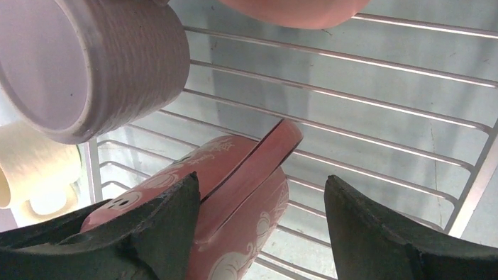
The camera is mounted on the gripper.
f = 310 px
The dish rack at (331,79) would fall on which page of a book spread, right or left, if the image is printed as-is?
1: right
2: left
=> 1
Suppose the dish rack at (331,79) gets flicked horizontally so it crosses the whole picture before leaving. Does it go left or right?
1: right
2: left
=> 2
